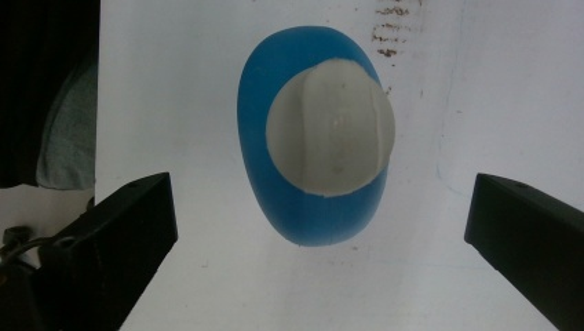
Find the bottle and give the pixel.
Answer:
(310,138)

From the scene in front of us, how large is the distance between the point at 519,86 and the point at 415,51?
0.339ft

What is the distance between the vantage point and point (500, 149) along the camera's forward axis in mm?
276

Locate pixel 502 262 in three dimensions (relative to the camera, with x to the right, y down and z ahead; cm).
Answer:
(5.8, 2.7, 8.1)

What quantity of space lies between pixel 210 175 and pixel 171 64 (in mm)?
99

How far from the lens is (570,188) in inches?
11.25

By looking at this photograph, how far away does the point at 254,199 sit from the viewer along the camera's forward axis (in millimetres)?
270

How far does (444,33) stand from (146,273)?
0.29 meters

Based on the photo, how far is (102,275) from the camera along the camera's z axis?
63mm

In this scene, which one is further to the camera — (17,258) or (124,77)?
(17,258)

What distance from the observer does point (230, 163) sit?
26.3 centimetres

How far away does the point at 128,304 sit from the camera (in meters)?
0.07

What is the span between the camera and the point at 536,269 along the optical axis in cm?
7.1

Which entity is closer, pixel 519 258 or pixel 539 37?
pixel 519 258

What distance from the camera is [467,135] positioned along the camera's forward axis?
0.27m

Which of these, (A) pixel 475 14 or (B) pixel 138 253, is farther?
(A) pixel 475 14

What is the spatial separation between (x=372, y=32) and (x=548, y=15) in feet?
0.52

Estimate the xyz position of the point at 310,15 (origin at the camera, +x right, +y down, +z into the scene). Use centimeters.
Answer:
(1.6, -12.5, 24.9)
